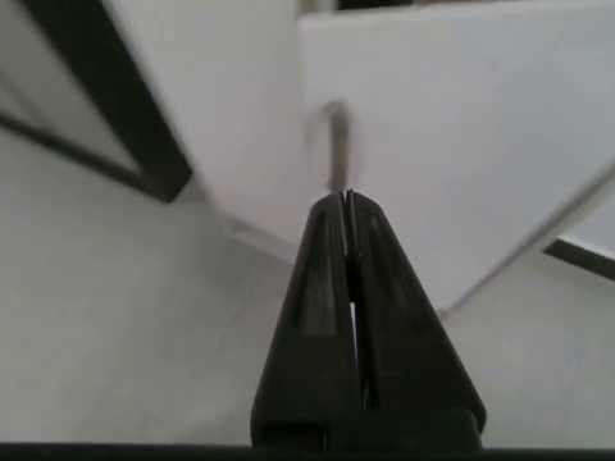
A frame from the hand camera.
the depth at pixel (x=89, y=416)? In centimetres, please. I'd say 99.1 cm.
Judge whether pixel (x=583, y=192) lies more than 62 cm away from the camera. no
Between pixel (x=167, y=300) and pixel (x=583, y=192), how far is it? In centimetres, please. They're about 94.4 cm apart.
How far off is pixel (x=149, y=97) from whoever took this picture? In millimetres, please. Somewhere near 910 mm.
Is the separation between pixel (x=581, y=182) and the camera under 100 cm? yes
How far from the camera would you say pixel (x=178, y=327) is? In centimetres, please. 105.2 cm, roughly.
